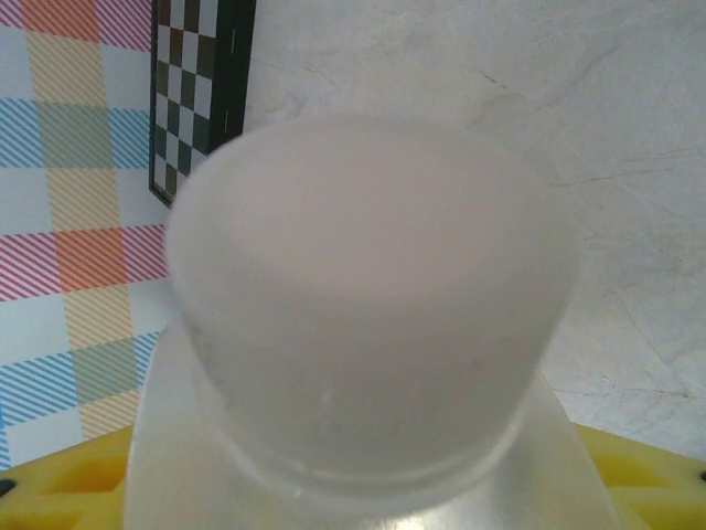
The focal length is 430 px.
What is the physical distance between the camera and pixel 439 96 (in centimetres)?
29.1

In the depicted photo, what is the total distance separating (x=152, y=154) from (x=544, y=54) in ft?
1.720

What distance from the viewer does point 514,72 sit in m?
0.251

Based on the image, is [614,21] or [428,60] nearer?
[614,21]

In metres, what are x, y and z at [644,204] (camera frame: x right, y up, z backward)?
(0.146, 0.030, -0.212)

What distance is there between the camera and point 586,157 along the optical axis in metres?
0.229

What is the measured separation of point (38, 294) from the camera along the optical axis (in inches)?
23.38

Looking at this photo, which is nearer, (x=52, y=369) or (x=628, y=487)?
(x=628, y=487)

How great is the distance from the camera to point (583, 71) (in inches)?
8.82

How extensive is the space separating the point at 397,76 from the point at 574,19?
123 mm

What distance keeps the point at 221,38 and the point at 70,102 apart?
30.9 cm

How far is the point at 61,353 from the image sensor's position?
24.41 inches

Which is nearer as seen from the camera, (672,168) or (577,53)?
(672,168)

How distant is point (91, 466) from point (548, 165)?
250 millimetres

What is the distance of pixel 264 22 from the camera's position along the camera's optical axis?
1.411 ft

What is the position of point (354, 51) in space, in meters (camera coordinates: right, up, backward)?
(0.005, 0.171, -0.344)

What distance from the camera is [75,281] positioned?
0.623m
